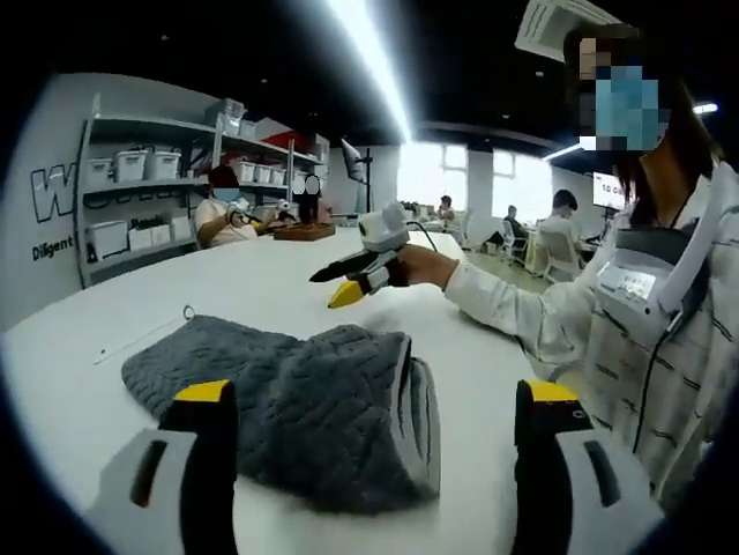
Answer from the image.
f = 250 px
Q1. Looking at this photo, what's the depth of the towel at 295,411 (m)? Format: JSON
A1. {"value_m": 0.16}

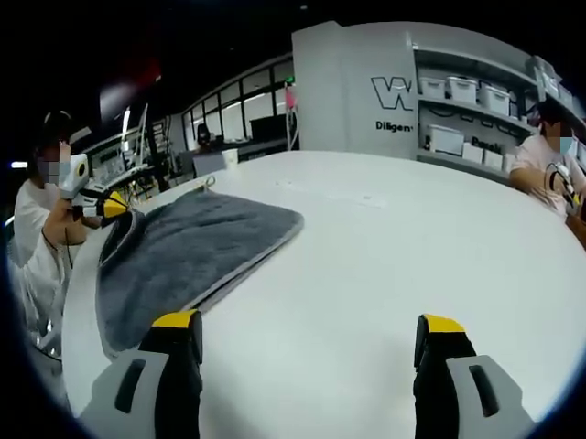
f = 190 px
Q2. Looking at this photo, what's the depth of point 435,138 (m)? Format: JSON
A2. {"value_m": 1.51}

